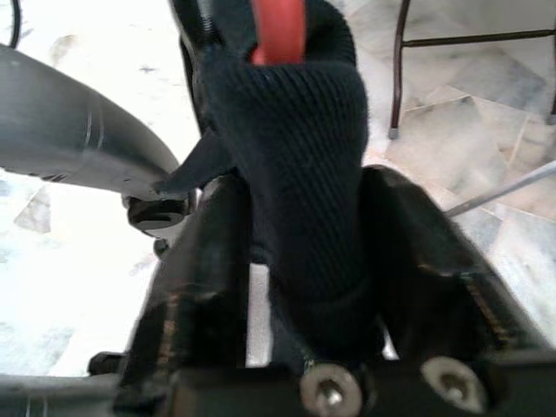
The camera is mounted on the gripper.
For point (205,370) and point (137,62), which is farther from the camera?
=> point (137,62)
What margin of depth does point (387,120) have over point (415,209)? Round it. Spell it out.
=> thirty-four inches
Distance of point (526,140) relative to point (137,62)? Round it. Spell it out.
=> forty-three inches
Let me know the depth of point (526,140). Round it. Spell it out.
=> thirty-six inches
